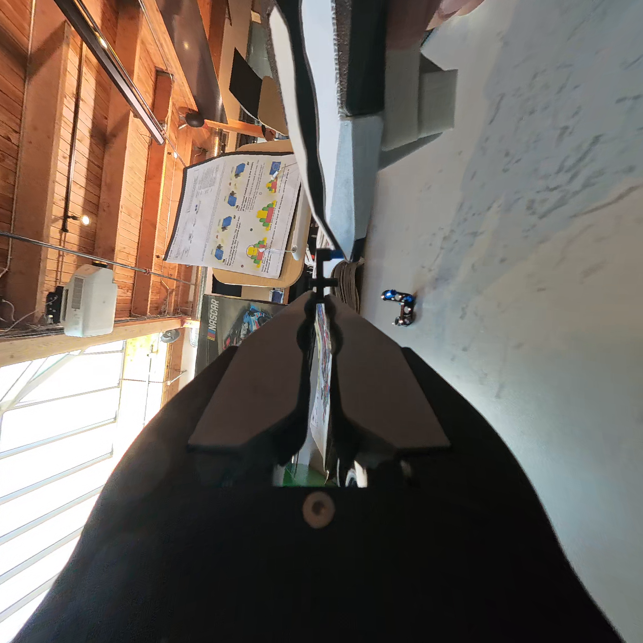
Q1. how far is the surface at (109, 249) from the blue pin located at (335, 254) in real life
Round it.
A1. The distance is about 511 cm.

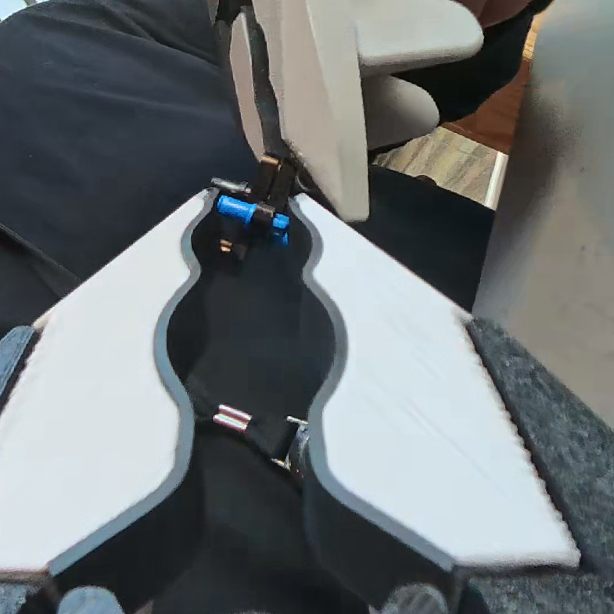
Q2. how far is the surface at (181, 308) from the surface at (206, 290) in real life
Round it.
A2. The distance is about 20 cm.

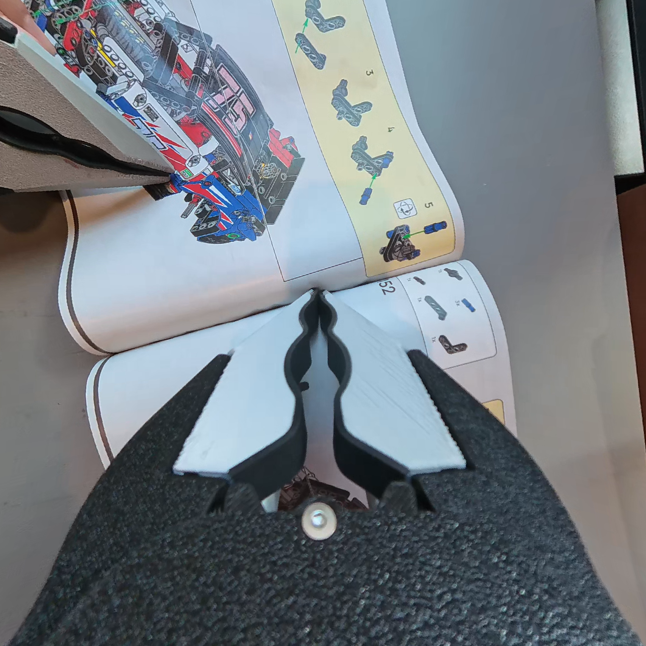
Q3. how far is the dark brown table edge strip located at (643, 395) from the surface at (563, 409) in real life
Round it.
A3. The distance is about 5 cm.

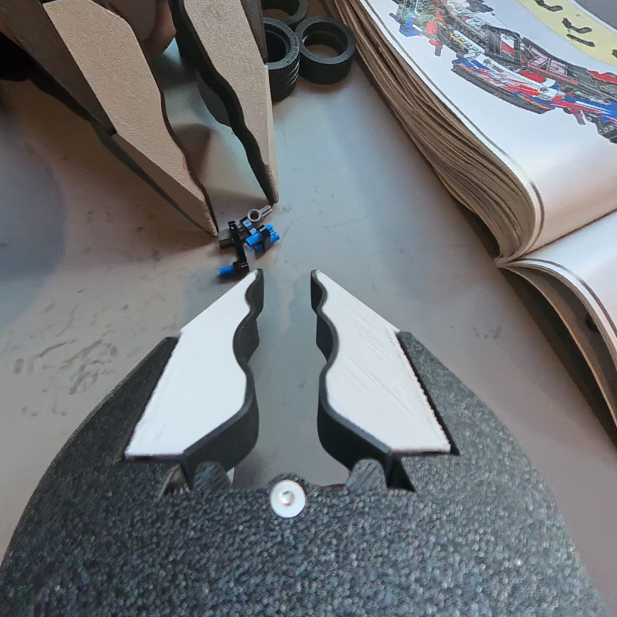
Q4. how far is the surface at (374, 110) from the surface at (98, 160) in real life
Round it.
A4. The distance is about 18 cm.

